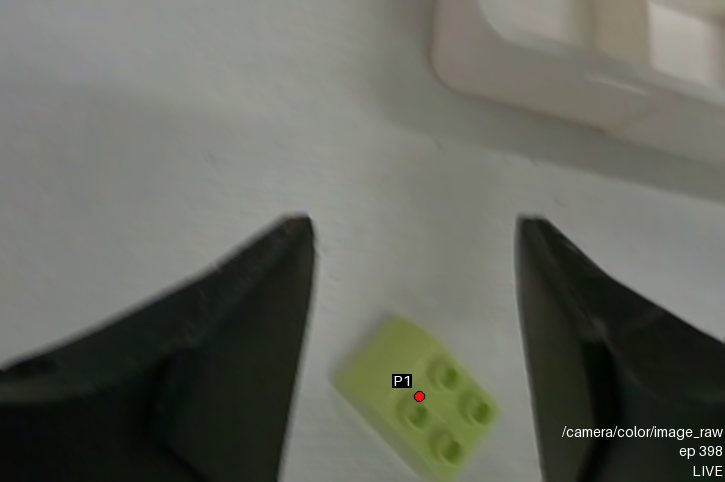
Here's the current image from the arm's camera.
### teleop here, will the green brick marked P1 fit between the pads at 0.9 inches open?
no

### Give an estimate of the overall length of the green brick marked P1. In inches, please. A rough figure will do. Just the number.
2

